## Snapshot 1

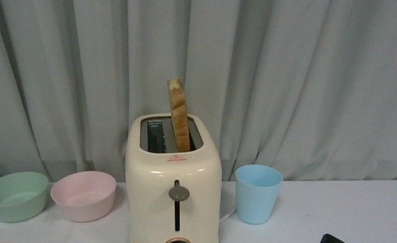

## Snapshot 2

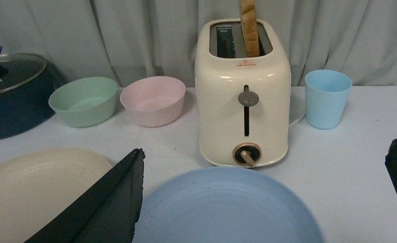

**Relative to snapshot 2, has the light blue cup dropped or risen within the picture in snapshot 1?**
Dropped.

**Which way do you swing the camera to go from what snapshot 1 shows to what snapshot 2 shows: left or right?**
Left.

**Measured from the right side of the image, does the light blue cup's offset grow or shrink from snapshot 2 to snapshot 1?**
Grow.

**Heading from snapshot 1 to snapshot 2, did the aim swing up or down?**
Down.

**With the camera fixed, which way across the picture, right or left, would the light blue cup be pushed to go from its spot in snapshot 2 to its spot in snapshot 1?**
Left.

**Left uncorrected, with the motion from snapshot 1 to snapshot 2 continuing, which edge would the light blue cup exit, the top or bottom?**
Top.

